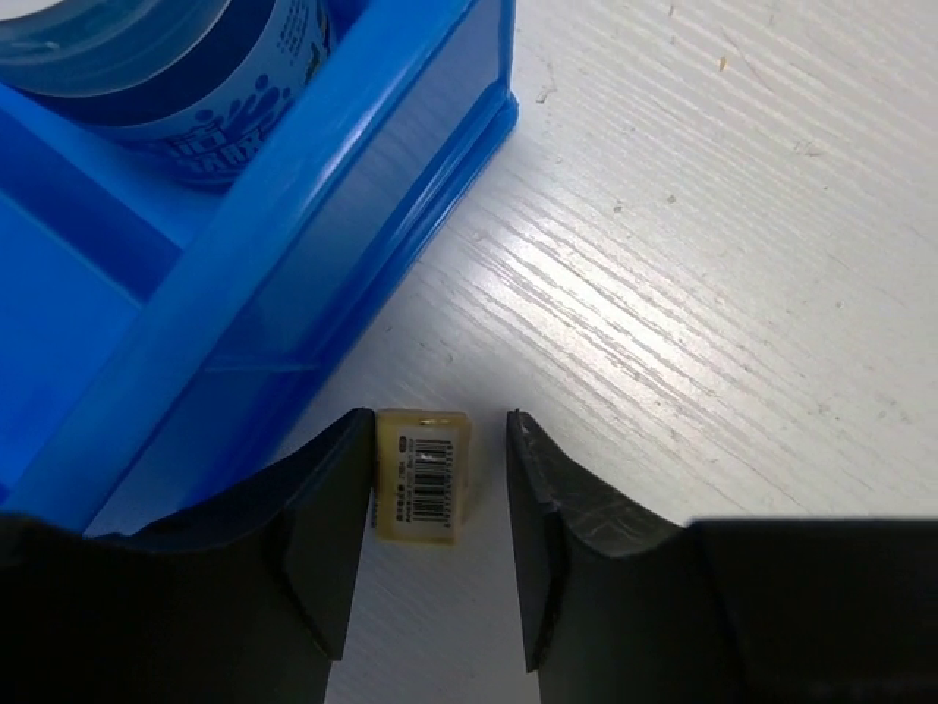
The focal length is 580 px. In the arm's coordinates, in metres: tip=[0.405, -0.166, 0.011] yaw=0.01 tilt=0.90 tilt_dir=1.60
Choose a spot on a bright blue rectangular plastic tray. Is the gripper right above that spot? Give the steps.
Bright blue rectangular plastic tray: at (178, 319)
Going straight down, the gripper lands at: (437, 422)
Gap right in the image ≈ -0.028 m
Gap up in the image ≈ 0.020 m
Image right, in the arm's axes = (cos(yaw), sin(yaw)) = (cos(0.01), sin(0.01)) = (1.000, 0.010)
Image up, in the arm's axes = (-sin(yaw), cos(yaw)) = (-0.010, 1.000)
Move = gap right * image right + gap up * image up = -0.028 * (1.000, 0.010) + 0.020 * (-0.010, 1.000) = (-0.028, 0.020) m
New position = tip + move = (0.405, -0.166) + (-0.028, 0.020) = (0.377, -0.146) m
Distance to move = sqrt((-0.028)^2 + 0.020^2) = 0.034 m
Lined up (within 0.02 m)? 0.034 >= 0.02, so no
